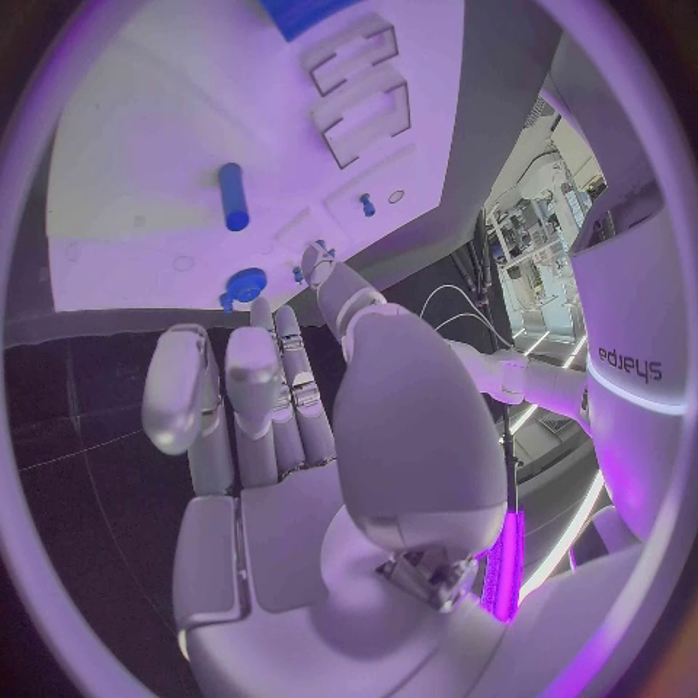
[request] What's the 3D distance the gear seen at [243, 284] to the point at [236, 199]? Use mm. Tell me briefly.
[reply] The distance from the gear seen at [243, 284] to the point at [236, 199] is 158 millimeters.
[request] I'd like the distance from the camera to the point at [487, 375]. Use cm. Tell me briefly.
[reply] Relative to the camera, the point at [487, 375] sits at a depth of 40.7 centimeters.
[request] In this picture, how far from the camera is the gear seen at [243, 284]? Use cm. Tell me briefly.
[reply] The gear seen at [243, 284] appears at a camera distance of 24.1 centimeters.
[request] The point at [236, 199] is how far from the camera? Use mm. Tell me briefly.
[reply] In camera coordinates, the point at [236, 199] has a depth of 99 millimeters.
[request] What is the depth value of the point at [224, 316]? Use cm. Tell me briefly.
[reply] The estimated depth of the point at [224, 316] from the camera is 33.2 centimeters.
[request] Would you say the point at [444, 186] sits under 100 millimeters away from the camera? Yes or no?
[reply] No
